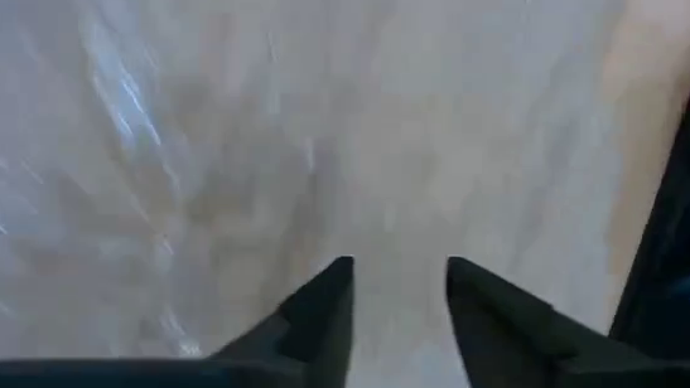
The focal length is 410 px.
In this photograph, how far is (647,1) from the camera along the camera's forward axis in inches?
6.74

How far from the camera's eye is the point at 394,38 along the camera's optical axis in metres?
0.13

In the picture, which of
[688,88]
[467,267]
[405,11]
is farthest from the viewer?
[688,88]

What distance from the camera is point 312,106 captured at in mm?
127

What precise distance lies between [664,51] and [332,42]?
6.27 inches

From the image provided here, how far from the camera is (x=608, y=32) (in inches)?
6.53

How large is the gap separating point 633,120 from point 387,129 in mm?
124

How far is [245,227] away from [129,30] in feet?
0.20

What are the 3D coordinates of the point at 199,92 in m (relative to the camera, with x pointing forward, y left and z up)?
(0.116, 0.040, 0.028)

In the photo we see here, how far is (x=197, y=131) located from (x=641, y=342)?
22.5 cm

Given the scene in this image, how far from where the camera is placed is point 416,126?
141mm

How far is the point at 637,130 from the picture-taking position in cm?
18.0

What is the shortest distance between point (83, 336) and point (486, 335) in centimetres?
10.6

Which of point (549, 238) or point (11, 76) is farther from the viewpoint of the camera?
point (549, 238)

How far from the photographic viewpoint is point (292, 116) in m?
0.12

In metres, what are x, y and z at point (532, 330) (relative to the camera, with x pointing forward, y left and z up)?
(0.064, -0.031, -0.022)

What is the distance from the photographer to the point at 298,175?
129 mm

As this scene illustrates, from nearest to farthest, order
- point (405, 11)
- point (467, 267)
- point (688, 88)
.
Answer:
point (467, 267) → point (405, 11) → point (688, 88)

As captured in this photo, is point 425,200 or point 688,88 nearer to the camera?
point 425,200

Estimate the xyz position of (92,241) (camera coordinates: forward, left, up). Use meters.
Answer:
(0.112, 0.067, -0.013)

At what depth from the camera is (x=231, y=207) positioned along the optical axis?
123 millimetres

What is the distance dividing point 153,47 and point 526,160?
135 mm

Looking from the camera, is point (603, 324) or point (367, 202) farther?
point (603, 324)
